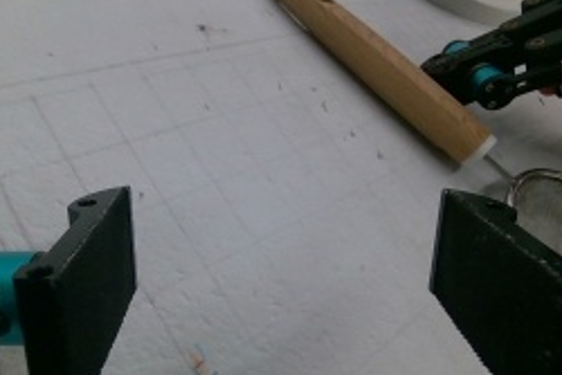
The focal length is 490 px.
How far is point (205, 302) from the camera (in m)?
0.136
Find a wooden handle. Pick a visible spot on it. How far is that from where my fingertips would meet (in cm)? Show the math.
Where the fingertips would meet: at (280, 232), depth ≈ 11.4 cm
Wooden handle: at (394, 79), depth ≈ 21.0 cm
Ahead = object depth − fingertip depth = 21.0 − 11.4 = 9.6 cm
Right of the fingertips ≈ 5.8 cm
Down from the fingertips ≈ -5.9 cm
Straight-line distance = √(ahead² + right² + down²) = √(9.6² + 5.8² + (-5.9)²) = 12.7 cm
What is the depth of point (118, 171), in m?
0.148
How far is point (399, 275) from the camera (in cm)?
17.0
